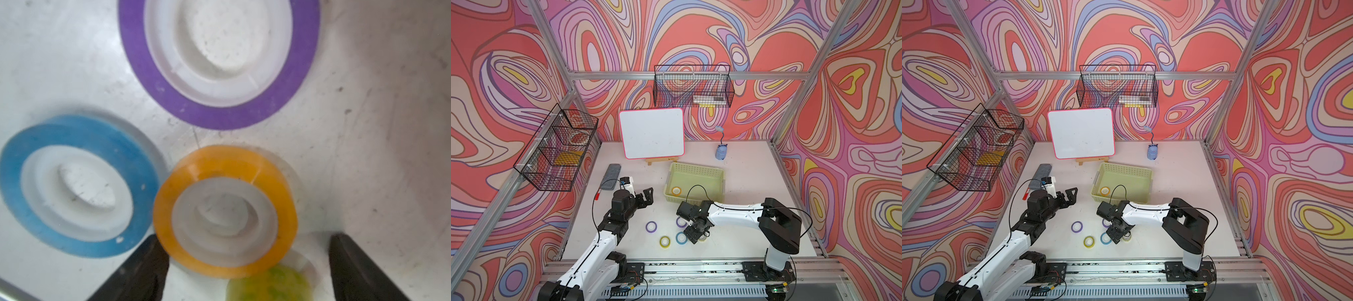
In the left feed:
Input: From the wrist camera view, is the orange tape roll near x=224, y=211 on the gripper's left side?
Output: yes
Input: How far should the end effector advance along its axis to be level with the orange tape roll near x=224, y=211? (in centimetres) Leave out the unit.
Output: 0.6
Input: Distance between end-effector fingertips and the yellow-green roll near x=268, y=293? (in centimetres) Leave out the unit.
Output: 1.6
